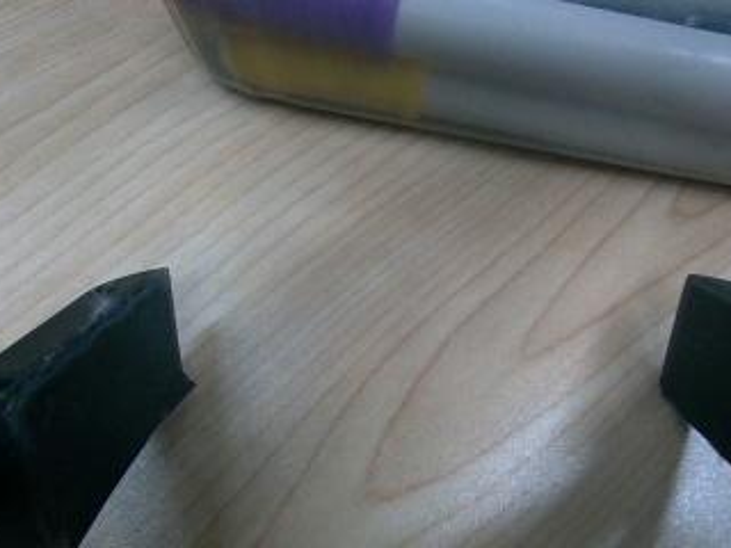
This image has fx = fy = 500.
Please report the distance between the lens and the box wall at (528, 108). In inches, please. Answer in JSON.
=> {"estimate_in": 4.2}
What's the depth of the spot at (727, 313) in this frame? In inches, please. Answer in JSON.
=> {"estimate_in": 2.8}
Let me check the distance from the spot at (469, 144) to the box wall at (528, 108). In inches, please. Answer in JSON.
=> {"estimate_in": 0.7}
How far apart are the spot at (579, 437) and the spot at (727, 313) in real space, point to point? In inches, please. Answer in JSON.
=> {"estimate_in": 1.4}
